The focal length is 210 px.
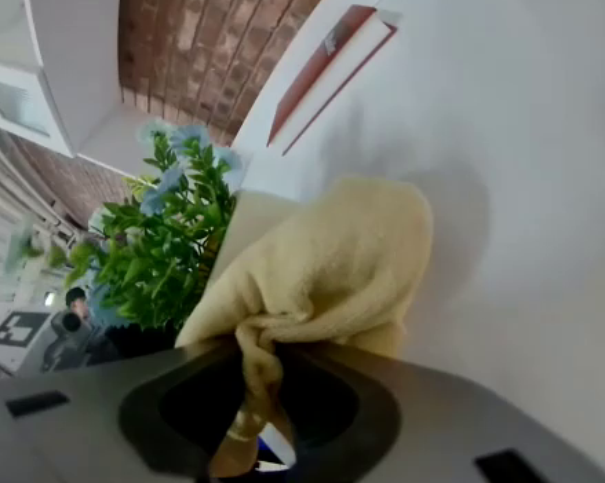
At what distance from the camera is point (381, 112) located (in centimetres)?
17.3

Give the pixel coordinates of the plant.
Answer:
(164, 234)

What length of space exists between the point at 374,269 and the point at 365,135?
141 millimetres

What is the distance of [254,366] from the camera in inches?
3.44

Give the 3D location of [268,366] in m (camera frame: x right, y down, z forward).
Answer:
(-0.014, 0.058, 0.088)

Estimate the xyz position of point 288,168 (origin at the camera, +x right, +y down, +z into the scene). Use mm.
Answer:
(-19, -114, 317)

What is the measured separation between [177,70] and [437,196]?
2.402ft

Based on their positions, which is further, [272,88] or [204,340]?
[272,88]

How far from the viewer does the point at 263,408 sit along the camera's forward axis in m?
0.090

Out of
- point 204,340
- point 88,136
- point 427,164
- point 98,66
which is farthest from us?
point 88,136

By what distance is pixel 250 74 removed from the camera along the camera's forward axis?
471mm

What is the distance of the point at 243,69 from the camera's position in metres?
0.455

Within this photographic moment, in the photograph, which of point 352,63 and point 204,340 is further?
point 352,63

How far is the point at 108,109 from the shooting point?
40.7 cm

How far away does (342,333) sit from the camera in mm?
96

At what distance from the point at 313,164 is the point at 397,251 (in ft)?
0.605

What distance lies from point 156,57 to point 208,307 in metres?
0.745

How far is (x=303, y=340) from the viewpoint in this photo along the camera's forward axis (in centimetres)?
9.3
